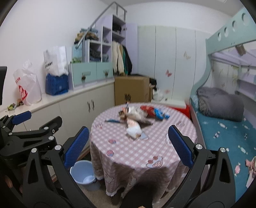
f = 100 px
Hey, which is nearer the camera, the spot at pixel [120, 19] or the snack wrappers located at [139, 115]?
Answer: the snack wrappers located at [139, 115]
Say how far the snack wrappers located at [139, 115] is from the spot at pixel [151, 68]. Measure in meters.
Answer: 1.565m
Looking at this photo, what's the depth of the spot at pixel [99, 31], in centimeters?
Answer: 114.3cm
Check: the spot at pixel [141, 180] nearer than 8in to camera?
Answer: no
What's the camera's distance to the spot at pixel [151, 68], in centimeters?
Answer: 181.0cm
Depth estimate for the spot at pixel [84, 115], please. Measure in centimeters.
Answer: 99.9cm
